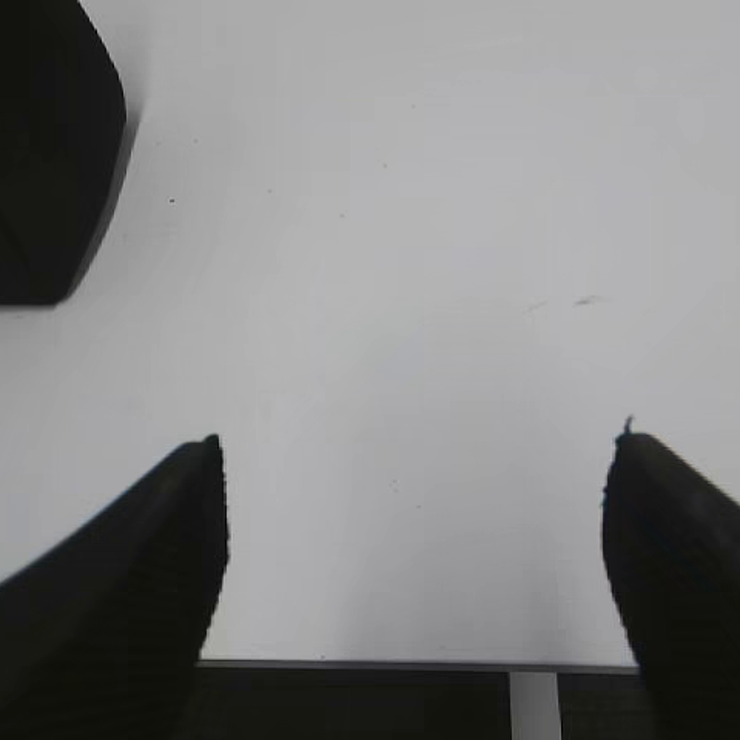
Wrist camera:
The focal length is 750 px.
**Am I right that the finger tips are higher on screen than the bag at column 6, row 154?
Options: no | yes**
no

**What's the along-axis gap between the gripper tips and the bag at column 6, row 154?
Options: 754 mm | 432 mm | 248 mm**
248 mm

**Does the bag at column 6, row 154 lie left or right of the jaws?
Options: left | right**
left

